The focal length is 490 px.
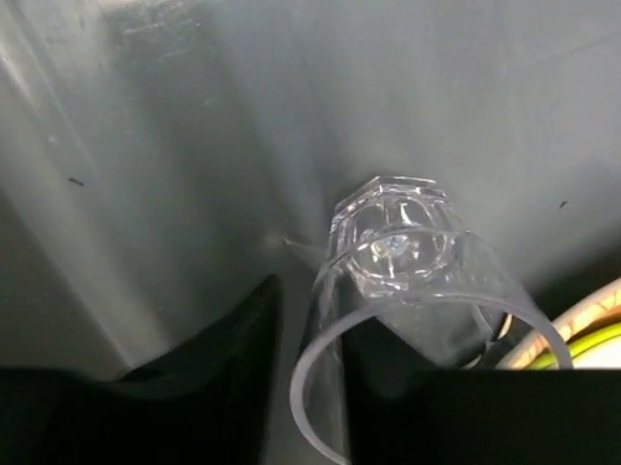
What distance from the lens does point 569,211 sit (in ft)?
0.632

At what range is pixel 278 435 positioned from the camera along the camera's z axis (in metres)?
0.198

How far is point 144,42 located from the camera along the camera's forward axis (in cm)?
13.5

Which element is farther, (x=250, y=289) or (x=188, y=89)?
(x=250, y=289)

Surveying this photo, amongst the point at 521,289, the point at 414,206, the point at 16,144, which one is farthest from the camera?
the point at 521,289

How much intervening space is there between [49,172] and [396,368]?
117 millimetres

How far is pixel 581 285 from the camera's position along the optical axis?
0.686 feet

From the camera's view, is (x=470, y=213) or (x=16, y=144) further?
(x=470, y=213)

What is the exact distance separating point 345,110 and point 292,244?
0.048 m

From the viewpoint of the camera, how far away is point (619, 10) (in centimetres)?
16.4

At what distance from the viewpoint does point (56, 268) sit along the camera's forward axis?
156 millimetres

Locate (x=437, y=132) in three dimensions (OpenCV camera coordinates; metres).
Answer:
(0.044, -0.035, 0.165)

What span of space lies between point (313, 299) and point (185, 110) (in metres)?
0.078

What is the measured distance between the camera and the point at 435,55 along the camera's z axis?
15.5 centimetres

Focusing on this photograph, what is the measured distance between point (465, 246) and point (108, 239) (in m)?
0.124

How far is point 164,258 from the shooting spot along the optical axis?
160mm

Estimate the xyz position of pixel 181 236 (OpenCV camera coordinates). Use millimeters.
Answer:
(-41, 1, 159)

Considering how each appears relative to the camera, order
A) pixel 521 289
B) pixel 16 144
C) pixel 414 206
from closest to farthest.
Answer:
pixel 16 144, pixel 414 206, pixel 521 289

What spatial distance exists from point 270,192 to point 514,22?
99 mm

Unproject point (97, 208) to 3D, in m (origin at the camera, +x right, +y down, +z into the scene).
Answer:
(-0.065, -0.007, 0.150)

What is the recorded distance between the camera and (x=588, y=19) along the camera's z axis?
163mm

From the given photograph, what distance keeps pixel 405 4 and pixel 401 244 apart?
0.077 meters
